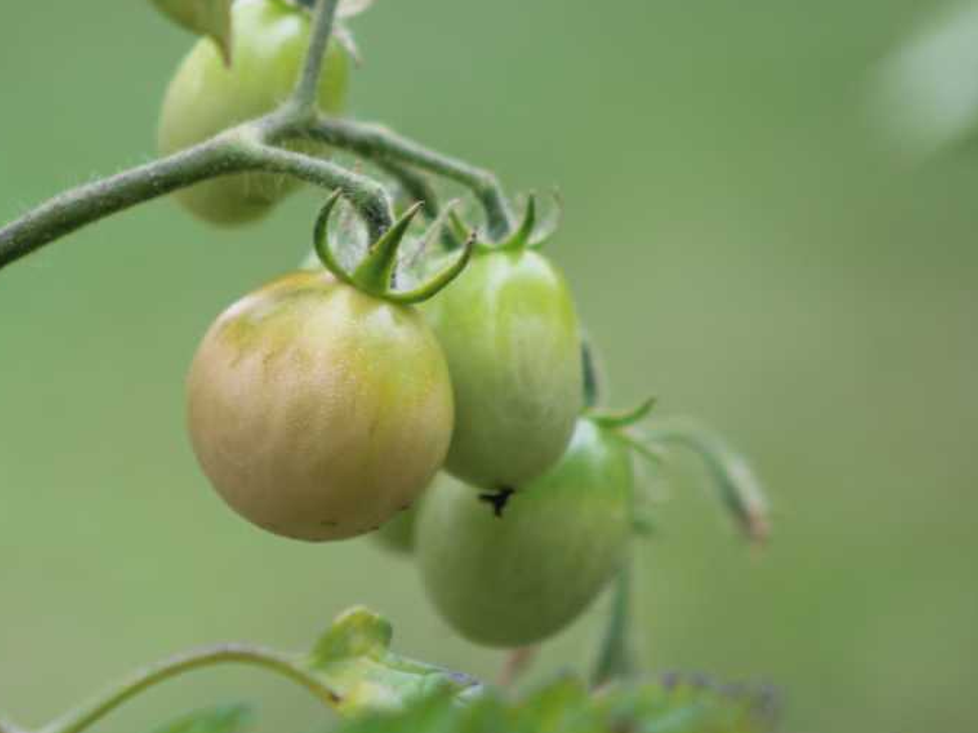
(1) Guess how far the green tomato near column 318, row 408 is from the lens.
Options: 14.0 inches | 53.9 inches | 27.4 inches | 105.9 inches
Solution: 14.0 inches
(2) What's the range from the camera to the tomato cluster?
Options: 14.0 inches | 24.3 inches
Solution: 14.0 inches
(3) How far is the small green tomato near column 508, row 363 from where the picture was taken?
Options: 14.8 inches | 8.1 inches
Solution: 14.8 inches
(4) Guess how far the point at column 322, row 302 is from the lens.
Options: 14.1 inches | 20.0 inches | 9.9 inches
Solution: 14.1 inches
(5) Find the distance between the point at column 540, row 341 and the camera.
Options: 14.9 inches | 21.9 inches | 10.1 inches
Solution: 14.9 inches
